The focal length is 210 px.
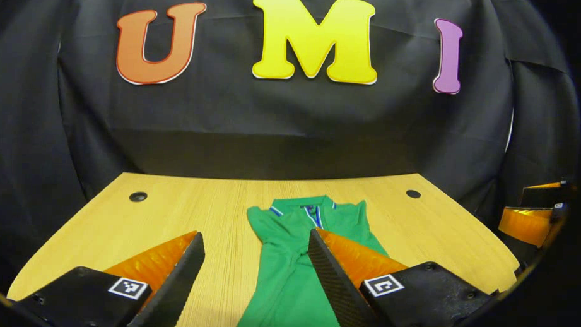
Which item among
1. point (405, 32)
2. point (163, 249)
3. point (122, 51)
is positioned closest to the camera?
point (163, 249)

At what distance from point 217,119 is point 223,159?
0.445ft

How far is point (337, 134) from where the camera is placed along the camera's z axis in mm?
588

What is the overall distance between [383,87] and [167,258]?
0.669 meters

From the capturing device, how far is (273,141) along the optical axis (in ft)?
1.852

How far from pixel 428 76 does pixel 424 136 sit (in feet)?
0.838

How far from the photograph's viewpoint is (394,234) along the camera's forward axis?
1.363 ft

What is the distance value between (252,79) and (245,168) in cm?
29.2

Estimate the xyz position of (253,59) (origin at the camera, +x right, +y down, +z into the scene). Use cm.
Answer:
(-8.6, -29.9, 44.5)

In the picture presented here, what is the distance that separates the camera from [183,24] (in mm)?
352

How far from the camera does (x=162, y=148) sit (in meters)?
0.510

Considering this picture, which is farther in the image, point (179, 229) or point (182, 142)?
point (182, 142)

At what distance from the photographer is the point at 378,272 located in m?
0.080

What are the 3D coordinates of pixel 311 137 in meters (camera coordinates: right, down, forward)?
(0.063, -0.085, 0.577)

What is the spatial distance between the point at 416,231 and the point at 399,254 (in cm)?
11.3

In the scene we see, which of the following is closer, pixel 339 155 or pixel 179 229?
pixel 179 229

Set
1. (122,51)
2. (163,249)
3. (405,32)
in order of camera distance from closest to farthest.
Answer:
(163,249) → (122,51) → (405,32)

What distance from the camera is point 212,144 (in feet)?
1.755

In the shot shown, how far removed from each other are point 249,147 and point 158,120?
28.1 cm

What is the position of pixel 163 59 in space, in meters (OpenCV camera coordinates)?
(-0.334, -0.311, 0.391)

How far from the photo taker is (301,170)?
62.7 cm

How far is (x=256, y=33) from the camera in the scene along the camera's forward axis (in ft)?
1.339
